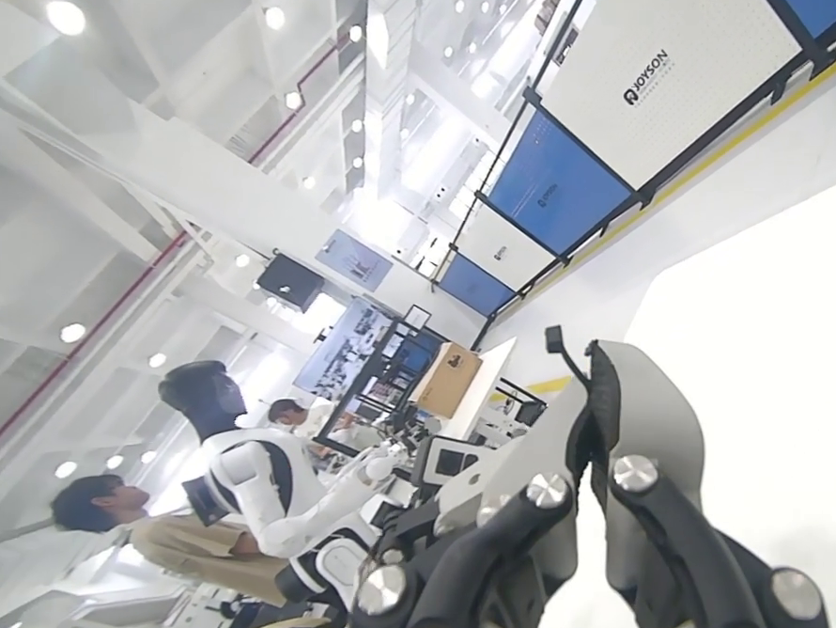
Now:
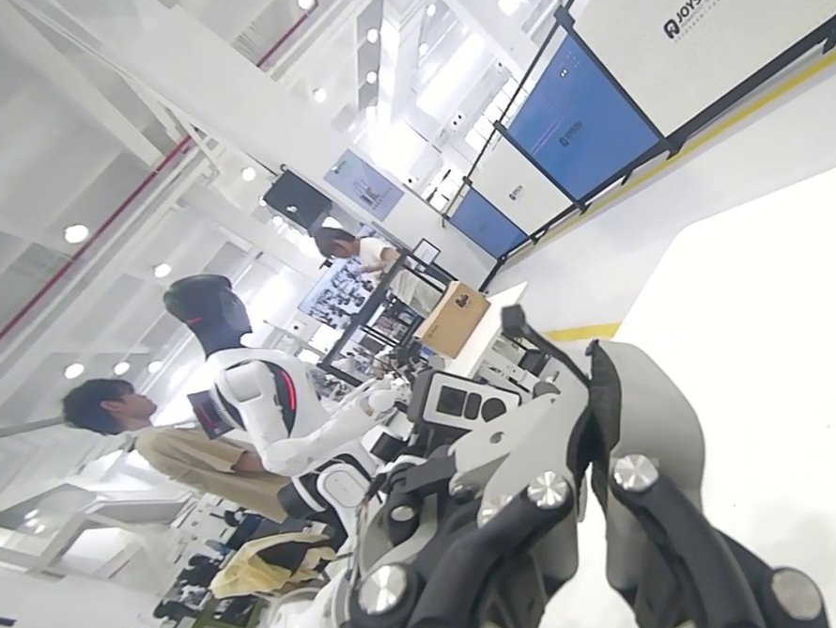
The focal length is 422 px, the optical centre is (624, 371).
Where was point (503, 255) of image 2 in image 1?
[492, 312]
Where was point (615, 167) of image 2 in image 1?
[593, 221]
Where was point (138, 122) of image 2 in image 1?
[136, 223]
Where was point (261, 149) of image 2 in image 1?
[254, 236]
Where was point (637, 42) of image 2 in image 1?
[601, 110]
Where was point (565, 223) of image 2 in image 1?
[549, 277]
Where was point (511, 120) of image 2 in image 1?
[491, 188]
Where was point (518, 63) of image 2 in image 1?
[493, 137]
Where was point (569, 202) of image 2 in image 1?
[552, 257]
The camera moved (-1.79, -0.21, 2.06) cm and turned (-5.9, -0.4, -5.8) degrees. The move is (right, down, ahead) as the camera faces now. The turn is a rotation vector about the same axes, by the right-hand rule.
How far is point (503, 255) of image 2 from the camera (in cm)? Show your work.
Match in image 1: (492, 312)
Lens distortion: small
Corrected for the turn = (492, 312) rotated by (5.9, 0.4, 5.8) degrees = (501, 254)
Disparity in x = 501 - 503 = -2 px, too small to triangulate
Depth by eye ≈ 485.5 cm
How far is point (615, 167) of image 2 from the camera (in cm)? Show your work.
Match in image 1: (593, 221)
Lens distortion: small
Corrected for the turn = (593, 221) rotated by (5.9, 0.4, 5.8) degrees = (613, 168)
Disparity in x = 613 - 615 = -2 px, too small to triangulate
Depth by eye ≈ 332.4 cm
